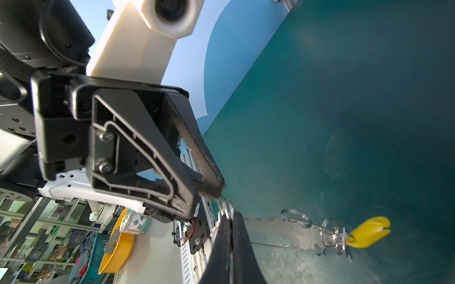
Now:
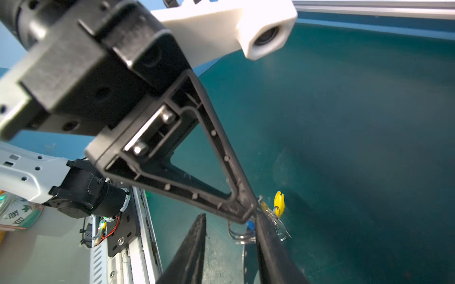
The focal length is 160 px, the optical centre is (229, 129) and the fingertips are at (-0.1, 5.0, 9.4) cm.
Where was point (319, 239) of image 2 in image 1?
[396, 239]
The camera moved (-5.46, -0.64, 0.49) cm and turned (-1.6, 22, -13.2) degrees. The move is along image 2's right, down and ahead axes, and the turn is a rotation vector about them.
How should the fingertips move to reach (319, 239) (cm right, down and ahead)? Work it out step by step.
In image 1: (396, 239)
Lens distortion: small
With the camera's turn undone = (396, 239) rotated by (1.6, -22, 13.2) degrees = (280, 230)
Disparity in x = 280 - 319 = -39 px
Pixels from centre = 280 - 229 = 51 px
Depth = (focal length · move right - pixels from centre · move ahead) / disparity = (160 · (-5.46) - 51 · 0.49) / (-39) = (-873.6 - 24.99) / (-39) = -898.59 / (-39) = 23.0 cm
Right of the camera ≈ 13.0 cm
Down from the camera ≈ 14.8 cm
From the fingertips = (right, down, depth) - fingertips = (13.0, 14.8, 23.0) - (-0.1, 5.0, 9.4) = (13.1, 9.8, 13.6) cm
Is that point where the fingertips would close? no
